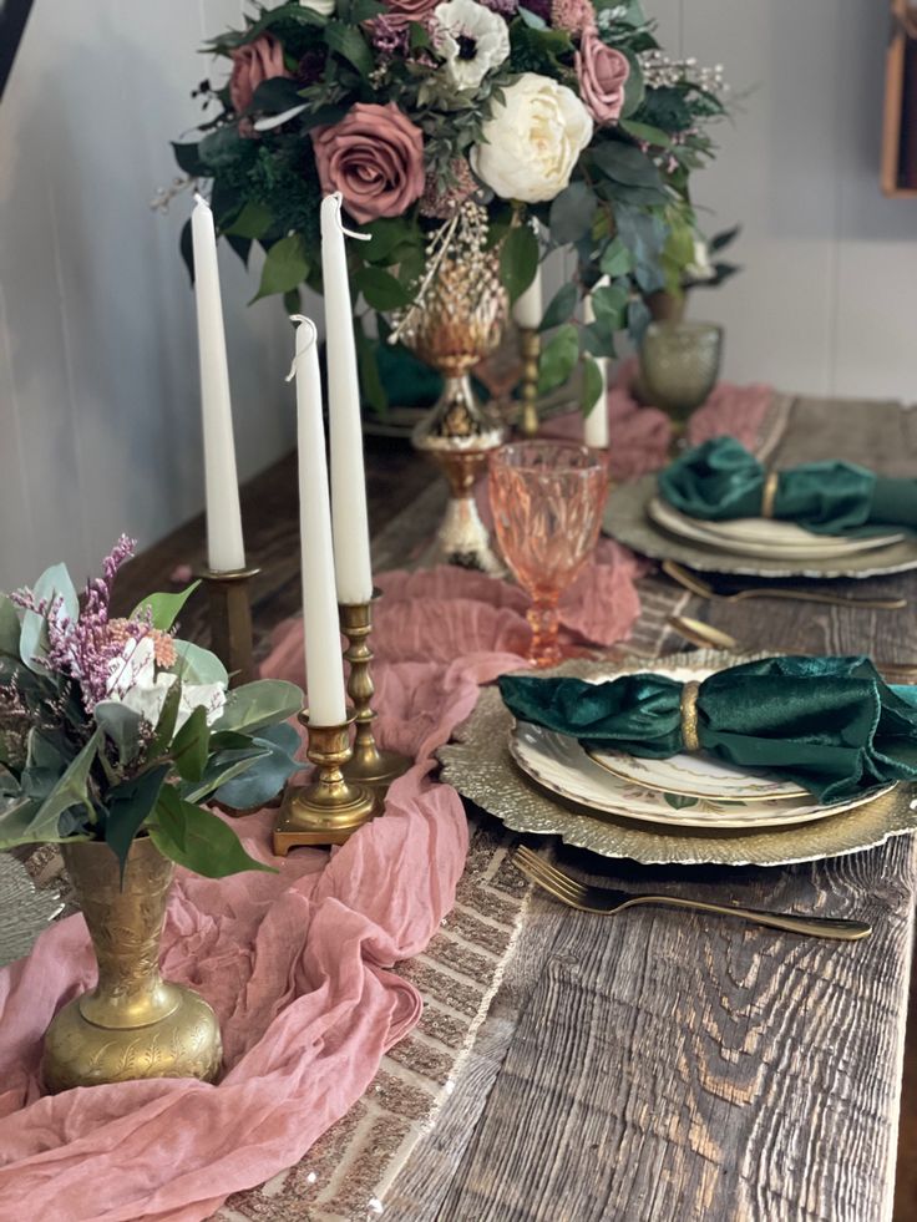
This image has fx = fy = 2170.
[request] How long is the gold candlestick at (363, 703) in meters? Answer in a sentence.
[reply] The physical length of the gold candlestick at (363, 703) comes to roughly 0.11 metres.
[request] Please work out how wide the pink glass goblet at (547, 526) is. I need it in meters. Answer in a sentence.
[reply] The pink glass goblet at (547, 526) measures 0.07 metres across.
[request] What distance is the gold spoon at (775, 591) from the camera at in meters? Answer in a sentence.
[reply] Looking through the camera, the gold spoon at (775, 591) is about 1.62 metres away.
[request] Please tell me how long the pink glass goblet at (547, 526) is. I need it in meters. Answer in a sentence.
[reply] At its longest, the pink glass goblet at (547, 526) measures roughly 0.15 metres.
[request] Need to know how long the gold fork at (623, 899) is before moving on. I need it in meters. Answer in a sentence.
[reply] Judging from the image, the gold fork at (623, 899) is about 0.20 metres long.
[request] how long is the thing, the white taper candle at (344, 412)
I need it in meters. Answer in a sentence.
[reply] Lengthwise, the white taper candle at (344, 412) comes in at around 0.23 metres.
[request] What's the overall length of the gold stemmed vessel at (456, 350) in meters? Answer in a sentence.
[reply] A ruler laid along the gold stemmed vessel at (456, 350) would read about 0.26 metres.
